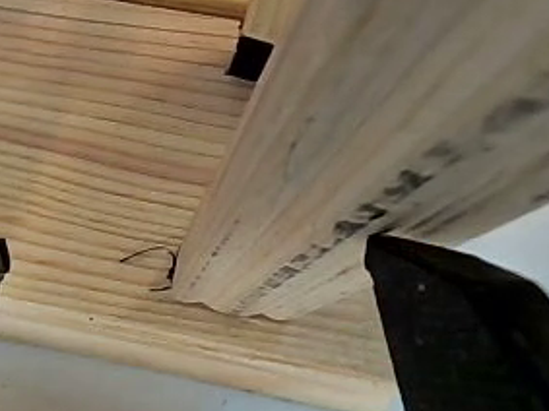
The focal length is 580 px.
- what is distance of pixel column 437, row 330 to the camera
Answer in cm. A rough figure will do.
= 8
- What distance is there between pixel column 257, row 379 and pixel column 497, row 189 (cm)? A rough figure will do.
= 10
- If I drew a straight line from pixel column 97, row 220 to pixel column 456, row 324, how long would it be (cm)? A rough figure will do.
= 13
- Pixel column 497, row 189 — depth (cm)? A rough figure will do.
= 9
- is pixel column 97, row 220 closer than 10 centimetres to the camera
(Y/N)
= N.
